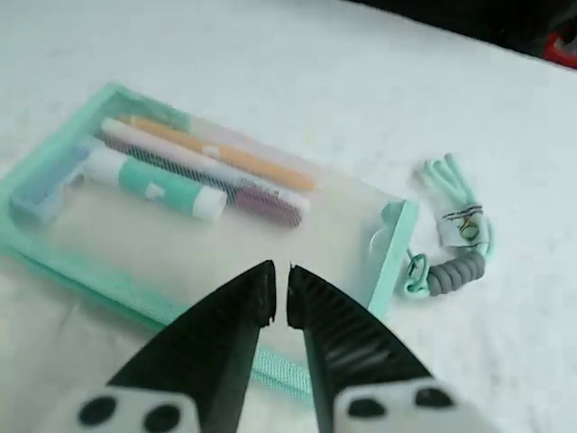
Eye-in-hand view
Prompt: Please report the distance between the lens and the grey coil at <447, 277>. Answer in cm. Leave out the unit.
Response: 22.6

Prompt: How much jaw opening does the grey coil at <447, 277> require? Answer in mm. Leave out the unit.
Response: 15

